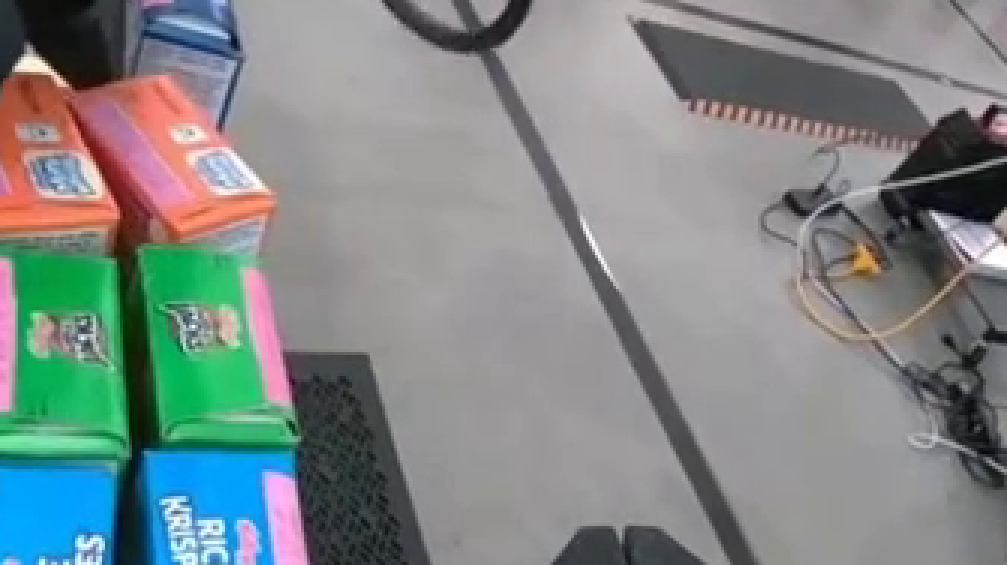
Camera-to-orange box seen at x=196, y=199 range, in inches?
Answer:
13.0
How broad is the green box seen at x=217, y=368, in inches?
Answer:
1.5
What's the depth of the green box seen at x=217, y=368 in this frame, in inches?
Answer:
11.4
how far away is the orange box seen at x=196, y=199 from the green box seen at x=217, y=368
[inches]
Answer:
3.0
